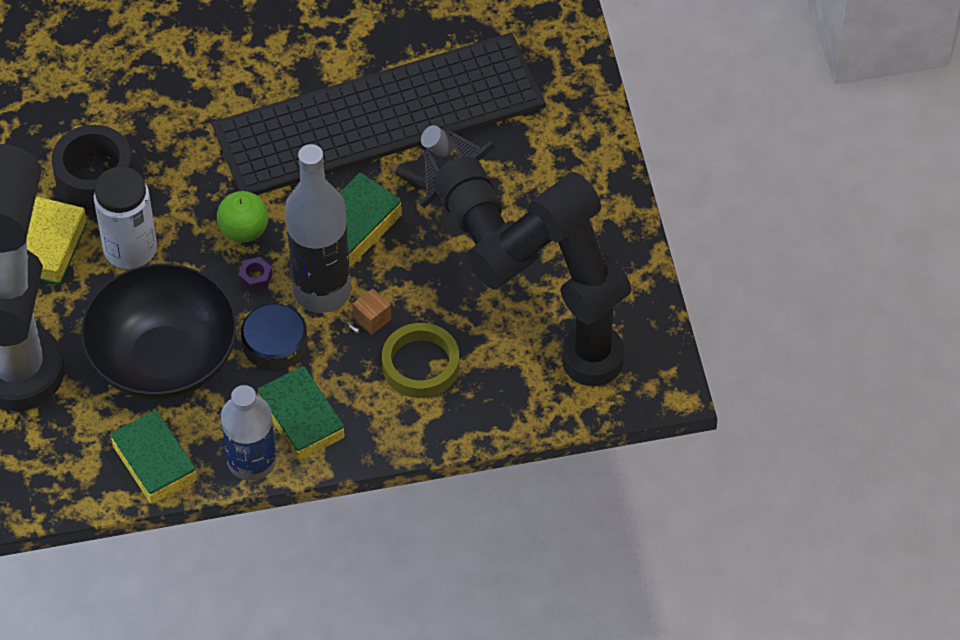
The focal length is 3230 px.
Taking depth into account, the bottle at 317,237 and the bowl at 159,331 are 0.3 m apart.
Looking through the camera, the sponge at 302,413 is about 4.1 m away.
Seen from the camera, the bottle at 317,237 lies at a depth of 4.1 m.
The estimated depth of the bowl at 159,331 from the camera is 4.2 m.
